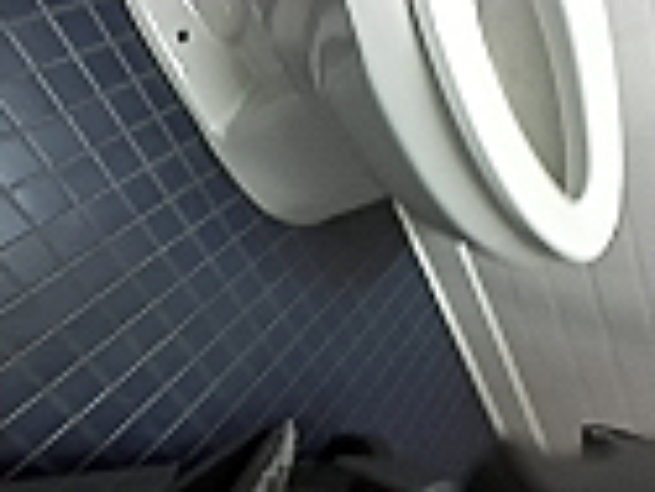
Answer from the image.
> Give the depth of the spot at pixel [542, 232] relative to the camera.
42.8 cm from the camera.
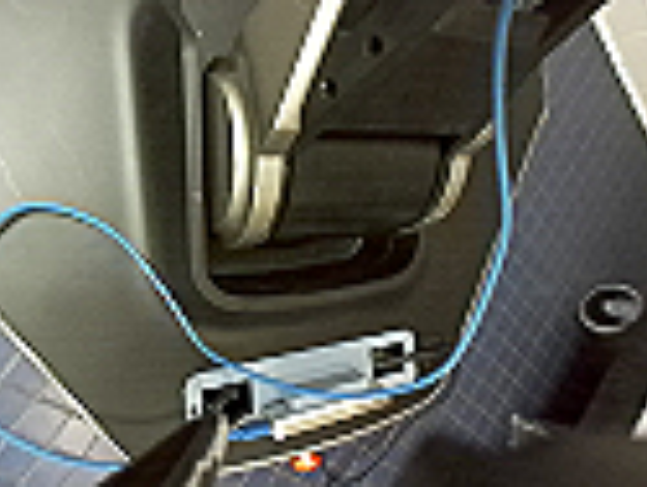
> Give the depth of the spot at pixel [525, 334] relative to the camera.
109.8 cm from the camera.
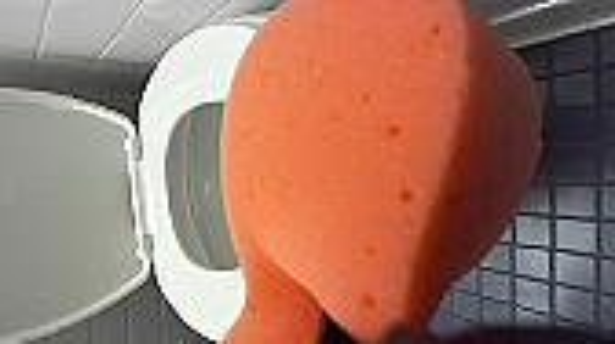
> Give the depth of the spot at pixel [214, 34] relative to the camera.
37.9 cm from the camera.
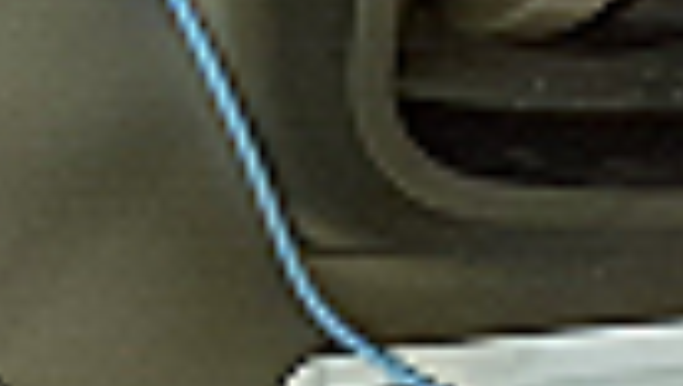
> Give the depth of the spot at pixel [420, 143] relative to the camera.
22.6 cm from the camera.
